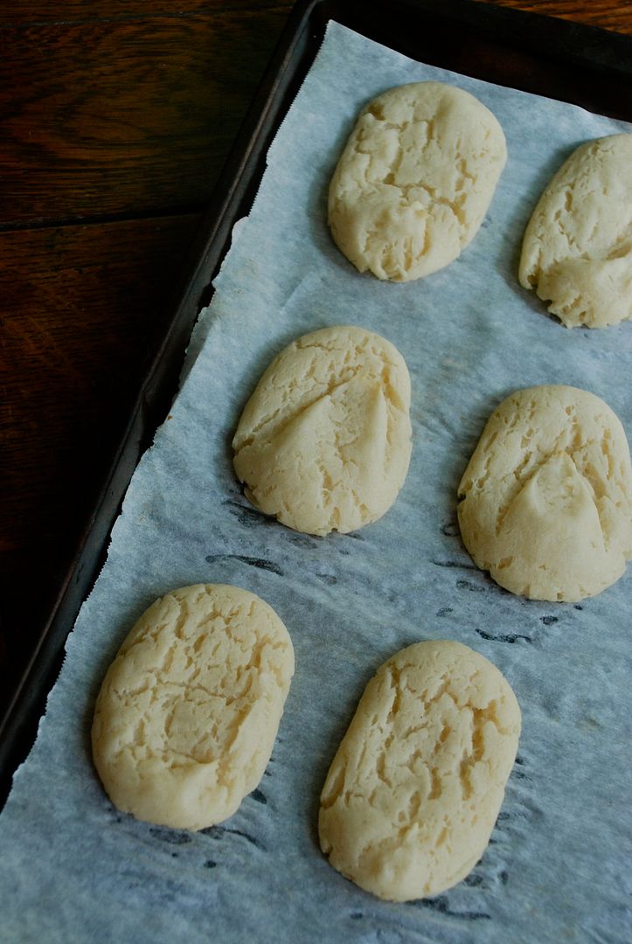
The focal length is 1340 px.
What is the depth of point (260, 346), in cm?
44.6
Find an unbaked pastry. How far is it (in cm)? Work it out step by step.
Position in the image: (420, 771)
Edges: (375, 894), (466, 647)
Size in pixels = √((466 − 375)² + (894 − 647)²) = 263 px
Physical size ≈ 7.6 cm
Depth = focal length × physical size / size in pixels = 1340 × 7.6 / 263 = 38.7 cm
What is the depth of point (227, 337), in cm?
44.0
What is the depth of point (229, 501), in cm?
42.6
